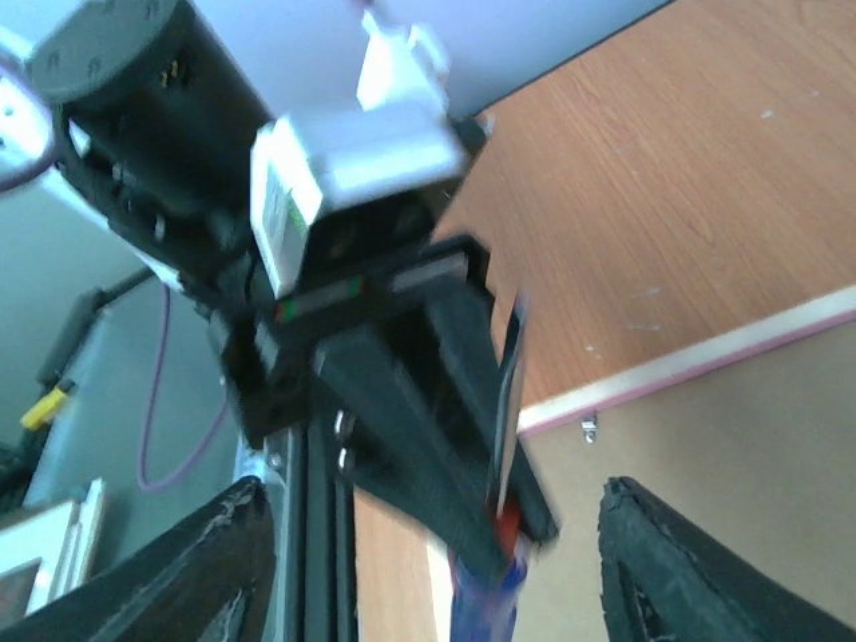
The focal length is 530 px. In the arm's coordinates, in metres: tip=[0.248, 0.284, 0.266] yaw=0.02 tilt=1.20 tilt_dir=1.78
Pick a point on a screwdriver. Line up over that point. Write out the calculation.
Screwdriver: pixel (483, 605)
Where the gripper would land: below the image
Gap right in the image ≈ -0.016 m
Gap up in the image ≈ -0.008 m (measured in the arm's xy plane; from this camera angle, the point appears above the landing spot)
Image right, in the arm's axes = (cos(yaw), sin(yaw)) = (cos(0.02), sin(0.02)) = (1.000, 0.020)
Image up, in the arm's axes = (-sin(yaw), cos(yaw)) = (-0.020, 1.000)
Move = gap right * image right + gap up * image up = -0.016 * (1.000, 0.020) + (-0.008) * (-0.020, 1.000) = (-0.016, -0.008) m
Target = tip + move = (0.248, 0.284) + (-0.016, -0.008) = (0.232, 0.276) m
Length of the move = sqrt((-0.016)^2 + (-0.008)^2) = 0.018 m
Lined up already (within 0.02 m)? 0.018 < 0.02, so yes
